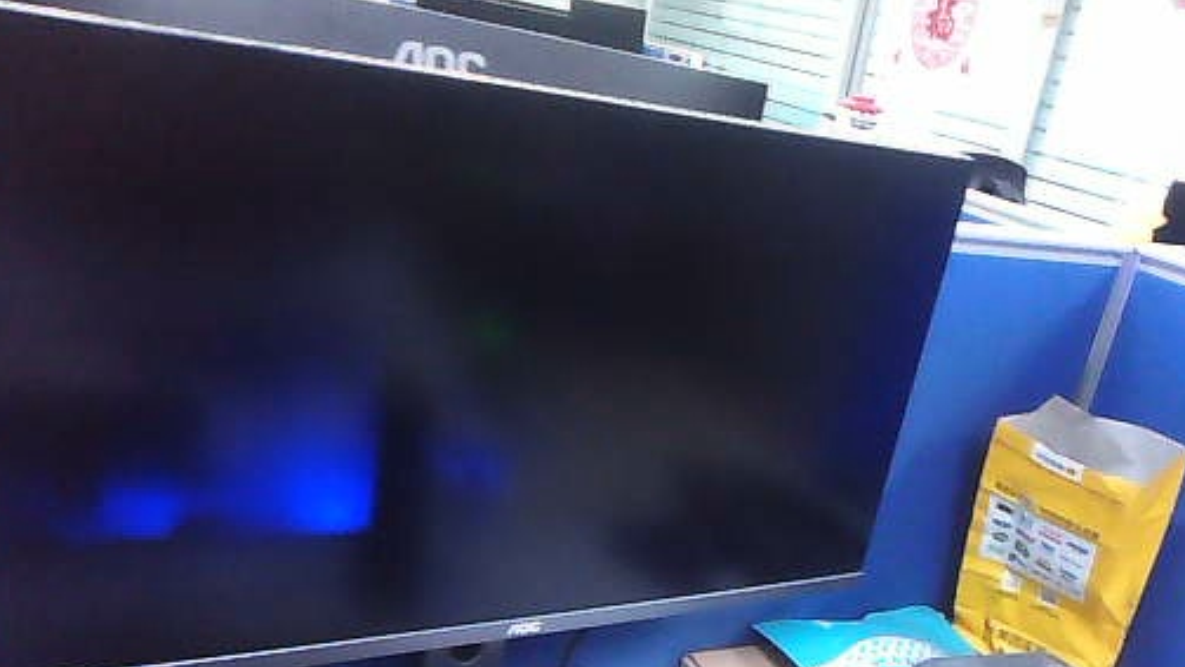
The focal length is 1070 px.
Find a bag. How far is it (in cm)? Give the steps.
Position in the image: (1080, 489)
Endpoints: (976, 509), (1150, 567)
Span in the image = √((1150 − 976)² + (567 − 509)²) = 183 px
Physical span ≈ 17.3 cm
Distance from the camera = focal length × physical span ÷ span in the image = 1070 × 17.3 ÷ 183 = 101.2 cm
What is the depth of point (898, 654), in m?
1.02
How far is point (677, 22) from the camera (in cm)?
415.9
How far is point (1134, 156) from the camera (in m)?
2.50
